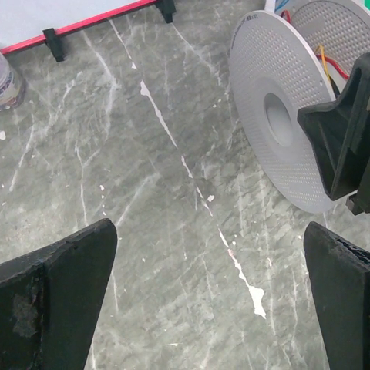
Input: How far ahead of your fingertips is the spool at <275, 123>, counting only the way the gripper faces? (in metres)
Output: about 0.19 metres
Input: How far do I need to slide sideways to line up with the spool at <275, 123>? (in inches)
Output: 2 inches right
